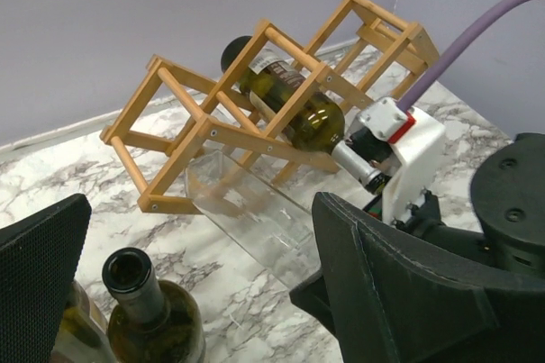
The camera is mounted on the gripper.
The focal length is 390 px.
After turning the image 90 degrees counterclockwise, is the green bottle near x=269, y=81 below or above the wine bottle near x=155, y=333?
above
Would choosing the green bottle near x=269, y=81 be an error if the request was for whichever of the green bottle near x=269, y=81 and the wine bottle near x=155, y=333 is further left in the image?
yes
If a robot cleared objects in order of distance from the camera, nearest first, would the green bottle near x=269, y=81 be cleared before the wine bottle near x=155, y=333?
no
